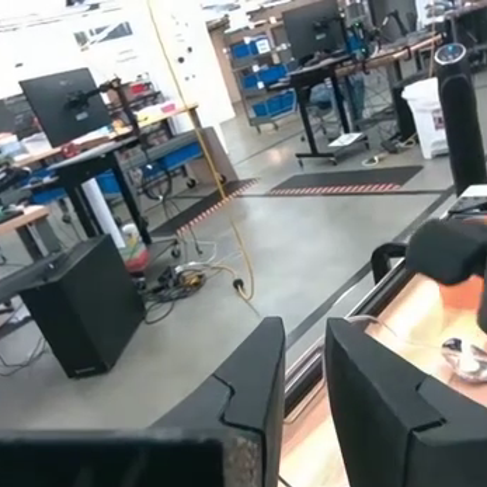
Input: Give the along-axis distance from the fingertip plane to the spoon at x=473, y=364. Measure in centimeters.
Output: 28.4 cm
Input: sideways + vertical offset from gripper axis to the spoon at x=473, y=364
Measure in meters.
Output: 0.194 m right, then 0.194 m down
